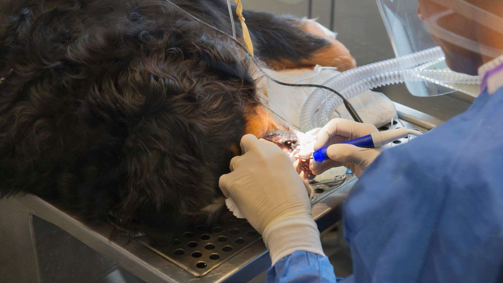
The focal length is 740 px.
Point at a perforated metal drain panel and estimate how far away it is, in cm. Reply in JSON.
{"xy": [231, 231], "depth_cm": 106.9}
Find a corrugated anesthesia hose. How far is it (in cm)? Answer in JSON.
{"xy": [365, 74], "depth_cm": 141.7}
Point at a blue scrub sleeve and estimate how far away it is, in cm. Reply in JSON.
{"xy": [301, 269], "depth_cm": 93.0}
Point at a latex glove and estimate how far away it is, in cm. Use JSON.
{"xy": [272, 198], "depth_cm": 99.0}
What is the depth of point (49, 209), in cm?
109.1
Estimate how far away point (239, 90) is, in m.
1.07
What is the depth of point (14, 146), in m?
1.07
